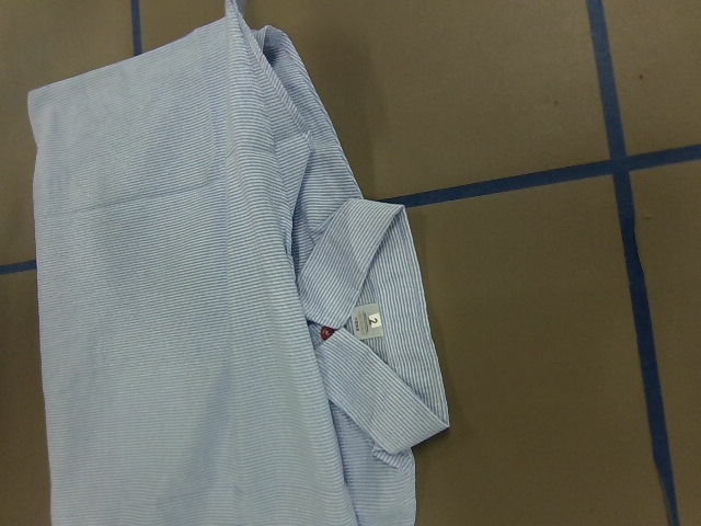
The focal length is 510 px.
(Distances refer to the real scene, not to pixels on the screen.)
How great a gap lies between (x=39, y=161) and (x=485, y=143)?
1.435ft

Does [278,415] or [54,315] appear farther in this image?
[54,315]

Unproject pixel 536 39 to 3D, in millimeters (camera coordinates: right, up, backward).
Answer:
(133, 160, -366)

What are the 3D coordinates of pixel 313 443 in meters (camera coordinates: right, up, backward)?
(-0.027, -0.130, -0.361)

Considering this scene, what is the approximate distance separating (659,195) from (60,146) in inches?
20.66

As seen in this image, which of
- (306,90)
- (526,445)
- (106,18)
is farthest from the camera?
(106,18)

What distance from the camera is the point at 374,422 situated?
1.225 ft

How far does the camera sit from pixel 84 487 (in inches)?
18.08

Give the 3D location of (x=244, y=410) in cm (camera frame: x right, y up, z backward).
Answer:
(-8.6, -11.9, -40.6)

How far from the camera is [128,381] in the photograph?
45.9cm

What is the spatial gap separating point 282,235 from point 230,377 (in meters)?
0.131

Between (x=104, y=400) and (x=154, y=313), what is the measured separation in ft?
0.310

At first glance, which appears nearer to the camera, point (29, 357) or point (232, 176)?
point (232, 176)

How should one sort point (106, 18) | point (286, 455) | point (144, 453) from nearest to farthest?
1. point (286, 455)
2. point (144, 453)
3. point (106, 18)

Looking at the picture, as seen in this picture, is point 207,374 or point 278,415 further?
point 207,374

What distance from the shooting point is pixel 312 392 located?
0.369 meters

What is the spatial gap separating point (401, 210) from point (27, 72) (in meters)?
0.447

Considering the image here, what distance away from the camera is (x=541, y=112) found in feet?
1.185

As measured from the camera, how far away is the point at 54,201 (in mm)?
501

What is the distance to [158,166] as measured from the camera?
1.525 ft

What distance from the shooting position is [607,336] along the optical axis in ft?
1.106

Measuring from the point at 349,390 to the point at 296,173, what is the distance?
0.571 ft

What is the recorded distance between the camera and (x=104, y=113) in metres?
0.485
